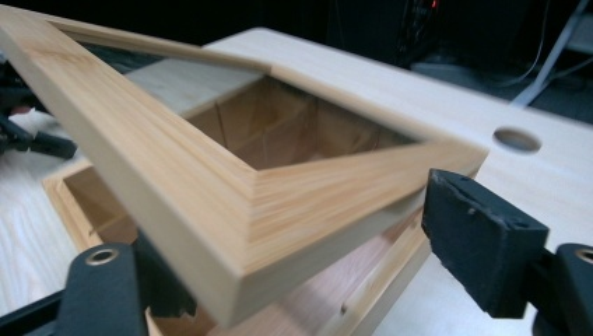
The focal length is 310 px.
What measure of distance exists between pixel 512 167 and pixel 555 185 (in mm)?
40

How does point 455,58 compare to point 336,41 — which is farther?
point 455,58

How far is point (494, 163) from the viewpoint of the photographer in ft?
1.091

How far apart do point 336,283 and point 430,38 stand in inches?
84.03

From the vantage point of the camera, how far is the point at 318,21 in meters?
1.736

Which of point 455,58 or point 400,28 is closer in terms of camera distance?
point 400,28

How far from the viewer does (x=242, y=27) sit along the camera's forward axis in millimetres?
1545

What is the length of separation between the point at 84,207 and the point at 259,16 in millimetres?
1590

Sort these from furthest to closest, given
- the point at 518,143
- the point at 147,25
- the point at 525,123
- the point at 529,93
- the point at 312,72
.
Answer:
the point at 529,93 > the point at 147,25 > the point at 312,72 > the point at 525,123 > the point at 518,143

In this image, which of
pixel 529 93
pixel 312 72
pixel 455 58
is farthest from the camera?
pixel 455 58

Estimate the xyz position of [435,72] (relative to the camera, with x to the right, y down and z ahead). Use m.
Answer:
(0.842, -0.575, 1.824)

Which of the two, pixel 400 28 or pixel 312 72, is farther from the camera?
pixel 400 28

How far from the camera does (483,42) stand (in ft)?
5.563

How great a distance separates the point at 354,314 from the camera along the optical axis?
0.147 m

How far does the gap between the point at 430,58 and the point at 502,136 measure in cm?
184.5

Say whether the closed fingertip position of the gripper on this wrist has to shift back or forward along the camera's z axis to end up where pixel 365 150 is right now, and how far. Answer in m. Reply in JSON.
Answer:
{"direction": "forward", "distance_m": 0.158}

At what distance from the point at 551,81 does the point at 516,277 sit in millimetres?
2143

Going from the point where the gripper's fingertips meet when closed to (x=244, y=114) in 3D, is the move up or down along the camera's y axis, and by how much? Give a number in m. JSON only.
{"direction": "up", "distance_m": 0.064}

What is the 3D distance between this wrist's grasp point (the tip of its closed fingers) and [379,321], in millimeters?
145

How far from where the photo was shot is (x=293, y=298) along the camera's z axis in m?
0.222

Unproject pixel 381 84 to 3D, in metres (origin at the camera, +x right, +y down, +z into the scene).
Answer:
(0.131, -0.128, 0.468)

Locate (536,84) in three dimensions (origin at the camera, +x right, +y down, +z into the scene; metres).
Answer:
(1.209, -0.417, 1.517)

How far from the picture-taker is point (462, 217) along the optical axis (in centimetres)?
7.8

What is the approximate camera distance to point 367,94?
1.470 feet

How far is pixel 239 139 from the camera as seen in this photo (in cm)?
33.4

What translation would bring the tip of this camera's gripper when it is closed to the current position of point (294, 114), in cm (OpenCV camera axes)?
(-1.0, -5.6, 16.8)
